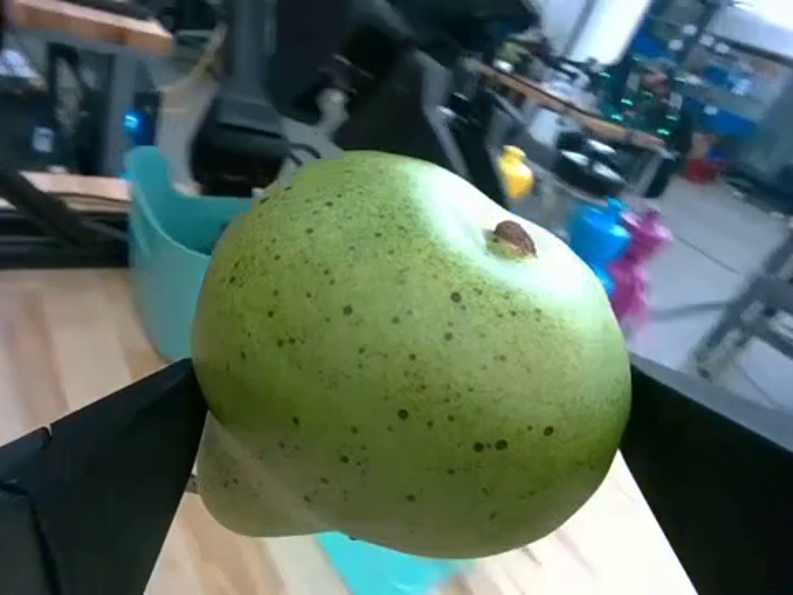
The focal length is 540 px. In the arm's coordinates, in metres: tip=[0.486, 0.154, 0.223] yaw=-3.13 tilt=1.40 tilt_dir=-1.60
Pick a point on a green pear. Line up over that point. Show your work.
Green pear: pixel (412, 364)
Going straight down, the gripper lands at: (418, 384)
Error right in the image ≈ -0.010 m
Error up in the image ≈ -0.023 m, after correcting for the viewing angle (in raw pixels, the point is above the landing spot)
Image right, in the arm's axes = (cos(yaw), sin(yaw)) = (cos(-3.13), sin(-3.13)) = (-1.000, -0.012)
Image up, in the arm's axes = (-sin(yaw), cos(yaw)) = (0.012, -1.000)
Move = error right * image right + error up * image up = -0.010 * (-1.000, -0.012) + (-0.023) * (0.012, -1.000) = (0.010, 0.023) m
Target = tip + move = (0.486, 0.154) + (0.010, 0.023) = (0.496, 0.177) m
Distance to move = sqrt(0.010^2 + 0.023^2) = 0.025 m
Lined up before moving (within 0.02 m)? 0.025 >= 0.02, so no
